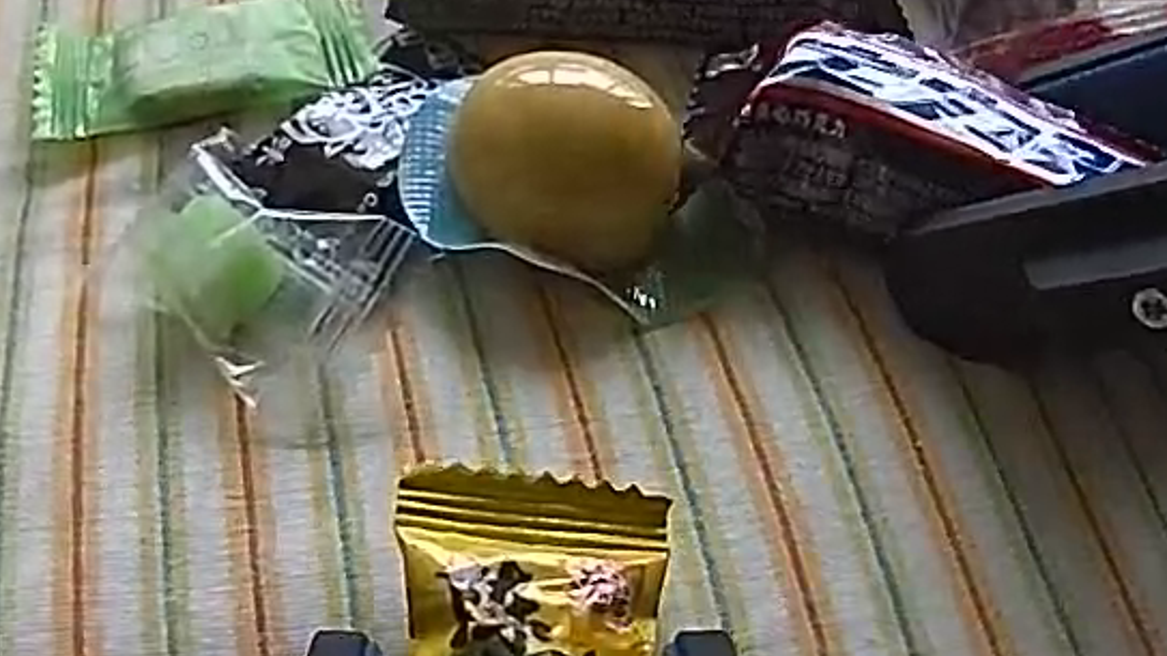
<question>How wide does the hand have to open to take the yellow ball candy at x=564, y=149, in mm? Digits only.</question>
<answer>27</answer>
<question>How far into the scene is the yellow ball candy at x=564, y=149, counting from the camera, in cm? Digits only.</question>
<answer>15.0</answer>
